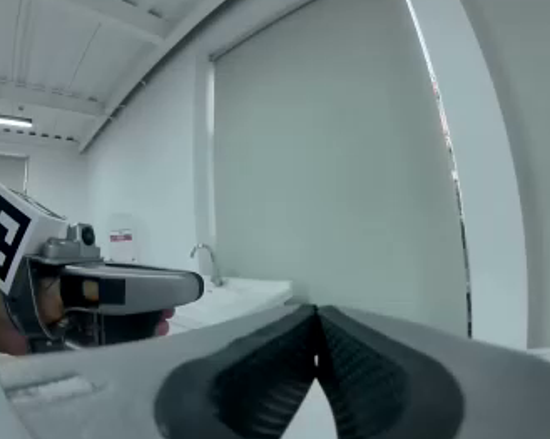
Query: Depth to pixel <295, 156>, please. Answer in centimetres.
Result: Roughly 145.2 centimetres.
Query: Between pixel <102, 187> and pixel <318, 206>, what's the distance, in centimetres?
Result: roughly 355.8 centimetres
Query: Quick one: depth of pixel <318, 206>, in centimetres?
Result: Roughly 136.4 centimetres from the viewpoint.
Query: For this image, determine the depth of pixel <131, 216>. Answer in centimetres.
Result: 248.6 centimetres or so.
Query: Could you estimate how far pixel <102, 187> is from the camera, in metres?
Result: Approximately 3.496 metres.
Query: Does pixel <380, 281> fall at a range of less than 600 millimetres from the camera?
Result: no
